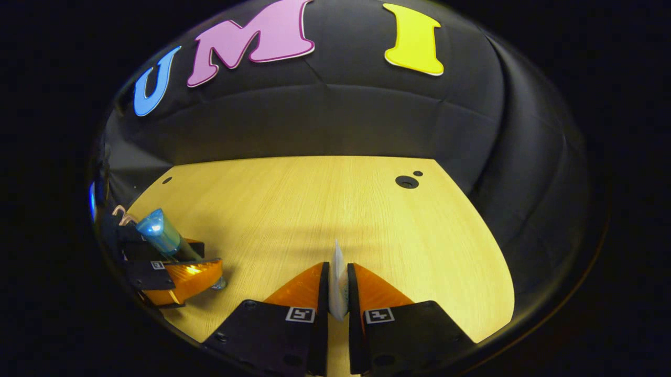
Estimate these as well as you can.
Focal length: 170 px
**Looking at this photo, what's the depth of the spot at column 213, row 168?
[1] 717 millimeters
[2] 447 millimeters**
[2] 447 millimeters

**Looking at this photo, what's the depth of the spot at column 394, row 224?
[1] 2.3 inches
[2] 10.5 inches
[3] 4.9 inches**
[2] 10.5 inches

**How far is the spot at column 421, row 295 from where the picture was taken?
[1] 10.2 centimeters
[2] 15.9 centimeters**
[2] 15.9 centimeters

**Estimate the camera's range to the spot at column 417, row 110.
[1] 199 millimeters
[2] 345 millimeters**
[2] 345 millimeters

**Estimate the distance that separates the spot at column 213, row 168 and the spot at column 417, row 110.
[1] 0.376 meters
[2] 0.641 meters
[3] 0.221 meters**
[2] 0.641 meters

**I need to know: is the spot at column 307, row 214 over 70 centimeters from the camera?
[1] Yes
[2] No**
[2] No

